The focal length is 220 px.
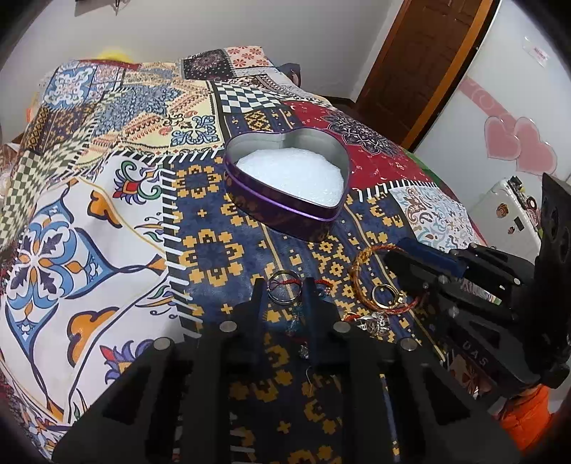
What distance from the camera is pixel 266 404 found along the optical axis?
0.252 ft

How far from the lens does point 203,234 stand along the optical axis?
141mm

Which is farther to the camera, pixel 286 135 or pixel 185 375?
pixel 286 135

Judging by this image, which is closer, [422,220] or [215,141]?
[422,220]

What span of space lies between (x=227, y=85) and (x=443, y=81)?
1.047m

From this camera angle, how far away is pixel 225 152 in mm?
148

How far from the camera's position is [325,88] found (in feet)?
5.471

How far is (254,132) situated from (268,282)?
0.119 meters

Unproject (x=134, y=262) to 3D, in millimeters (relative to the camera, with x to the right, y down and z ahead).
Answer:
(-95, 20, 111)

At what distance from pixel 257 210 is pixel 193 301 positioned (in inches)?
2.91

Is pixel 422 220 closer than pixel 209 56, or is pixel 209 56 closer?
pixel 422 220

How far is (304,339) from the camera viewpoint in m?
0.111

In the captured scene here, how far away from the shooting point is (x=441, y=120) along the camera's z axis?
804 mm

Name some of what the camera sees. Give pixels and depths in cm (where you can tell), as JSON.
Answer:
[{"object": "wooden door", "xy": [421, 60]}, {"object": "purple heart-shaped tin", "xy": [285, 211], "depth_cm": 13.8}, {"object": "gold-and-red braided bracelet", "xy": [367, 260]}, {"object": "gold ring", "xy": [384, 294]}]

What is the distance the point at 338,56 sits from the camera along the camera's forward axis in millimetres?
1368

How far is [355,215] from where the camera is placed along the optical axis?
174 millimetres

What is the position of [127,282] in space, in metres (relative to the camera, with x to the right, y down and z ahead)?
(-0.092, 0.030, 0.100)

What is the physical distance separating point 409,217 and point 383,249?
0.164 ft
